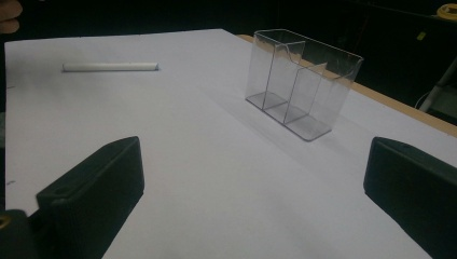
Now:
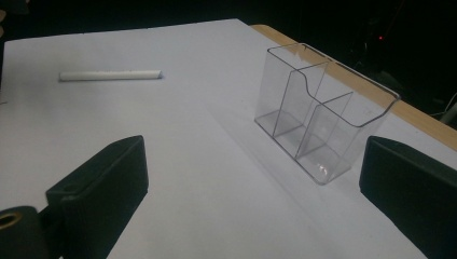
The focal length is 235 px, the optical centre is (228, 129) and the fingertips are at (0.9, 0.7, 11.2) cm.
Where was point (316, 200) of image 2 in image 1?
[305, 152]
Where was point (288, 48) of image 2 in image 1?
[271, 32]
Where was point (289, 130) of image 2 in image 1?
[276, 105]
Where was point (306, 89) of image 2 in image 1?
[289, 57]
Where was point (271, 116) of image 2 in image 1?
[259, 95]
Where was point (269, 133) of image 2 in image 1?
[259, 107]
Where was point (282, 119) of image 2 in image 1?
[269, 97]
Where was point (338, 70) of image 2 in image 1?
[315, 46]
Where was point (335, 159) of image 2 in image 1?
[318, 124]
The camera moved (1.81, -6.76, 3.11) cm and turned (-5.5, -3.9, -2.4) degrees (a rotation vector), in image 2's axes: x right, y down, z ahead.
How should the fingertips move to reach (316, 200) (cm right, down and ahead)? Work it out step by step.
In image 1: (305, 152)
Lens distortion: small
Without the rotation = (305, 152) rotated by (5.5, 3.9, 2.4) degrees = (322, 133)
Shift in y = 133 - 200 = -67 px
Pixels from centre = 133 - 129 = 4 px
Depth = (focal length · move down - pixels from centre · move ahead) / shift = (235 · (-6.76) - 4 · 3.11) / (-67) = (-1588.6 - 12.44) / (-67) = -1601.04 / (-67) = 23.9 cm
Right of the camera = (x - centre x) · depth / focal length = (316 - 228) · 23.9 / 235 = 8.9 cm
Down from the camera = (y - centre y) · depth / focal length = (200 - 129) · 23.9 / 235 = 7.2 cm
Offset = (right, down, depth) - fingertips = (8.9, 7.2, 23.9) - (0.9, 0.7, 11.2) = (8.0, 6.5, 12.7) cm
Is that point where the fingertips would close? no
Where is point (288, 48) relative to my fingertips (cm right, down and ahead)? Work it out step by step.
In image 1: (271, 32)
Lens distortion: small
Without the rotation = (271, 32) rotated by (5.5, 3.9, 2.4) degrees = (295, 5)
Shift in y = 5 - 48 = -43 px
Pixels from centre = 5 - 129 = -124 px
Depth = (focal length · move down - pixels from centre · move ahead) / shift = (235 · (-6.76) - (-124) · 3.11) / (-43) = (-1588.6 - (-385.64)) / (-43) = -1202.96 / (-43) = 28.0 cm
Right of the camera = (x - centre x) · depth / focal length = (288 - 228) · 28.0 / 235 = 7.1 cm
Down from the camera = (y - centre y) · depth / focal length = (48 - 129) · 28.0 / 235 = -9.7 cm
Offset = (right, down, depth) - fingertips = (7.1, -9.7, 28.0) - (0.9, 0.7, 11.2) = (6.2, -10.4, 16.8) cm
Is that point where the fingertips would close? no
